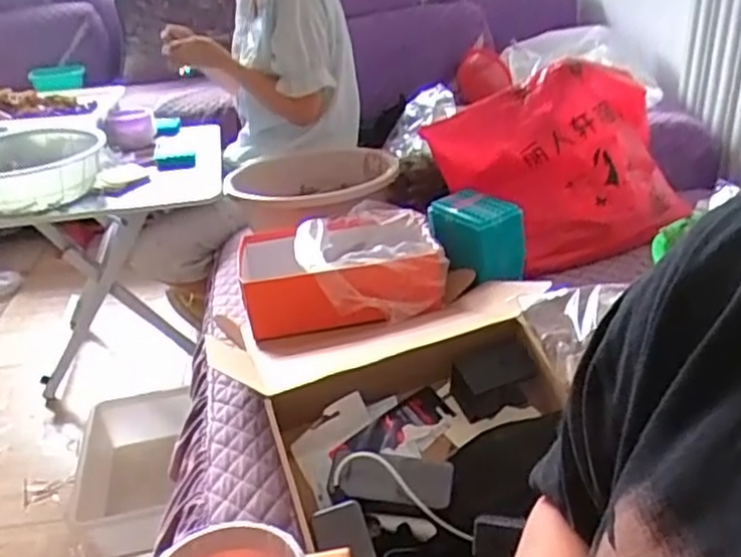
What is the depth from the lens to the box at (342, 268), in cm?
110.9
